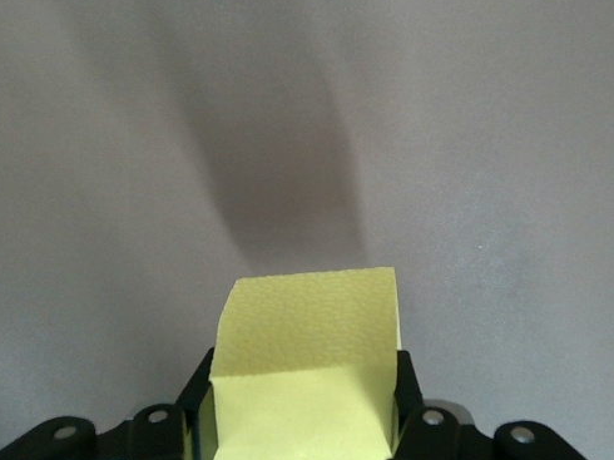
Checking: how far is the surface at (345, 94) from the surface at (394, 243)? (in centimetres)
8.0 centimetres
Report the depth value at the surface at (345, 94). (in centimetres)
22.6 centimetres
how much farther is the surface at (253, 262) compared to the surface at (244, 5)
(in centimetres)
4.9 centimetres
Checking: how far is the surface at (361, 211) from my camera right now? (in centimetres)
24.7 centimetres
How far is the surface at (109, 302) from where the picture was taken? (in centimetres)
28.8 centimetres
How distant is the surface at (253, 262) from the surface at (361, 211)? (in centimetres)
6.5 centimetres
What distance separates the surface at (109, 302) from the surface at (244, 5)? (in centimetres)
18.1 centimetres
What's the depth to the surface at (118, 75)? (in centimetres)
23.6 centimetres
